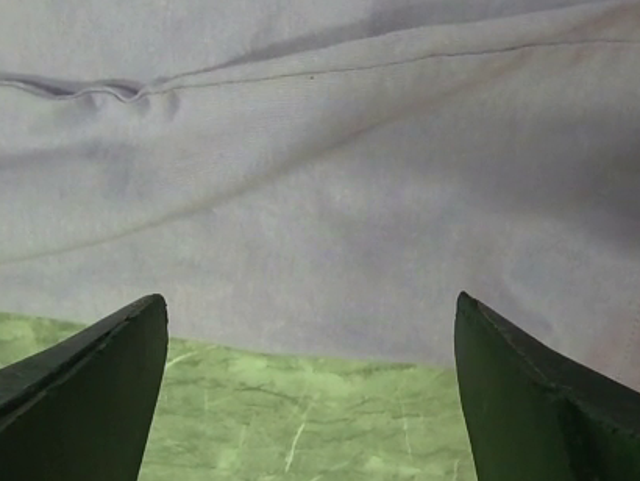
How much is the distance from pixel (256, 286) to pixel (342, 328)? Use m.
About 0.036 metres.
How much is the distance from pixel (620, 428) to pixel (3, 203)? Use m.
About 0.230 metres.
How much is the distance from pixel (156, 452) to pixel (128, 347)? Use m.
About 0.182 metres.
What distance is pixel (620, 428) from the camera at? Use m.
About 0.069 metres.
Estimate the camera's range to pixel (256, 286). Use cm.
About 23.1 centimetres.
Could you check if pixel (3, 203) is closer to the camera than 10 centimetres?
No.
